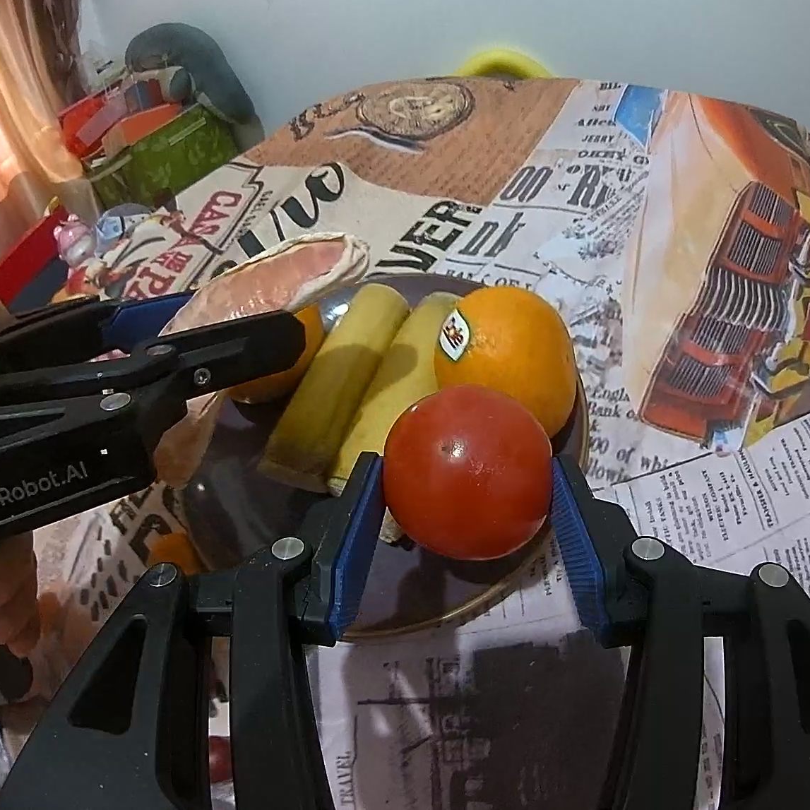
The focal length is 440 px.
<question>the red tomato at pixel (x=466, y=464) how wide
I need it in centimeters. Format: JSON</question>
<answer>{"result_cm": 4.3}</answer>
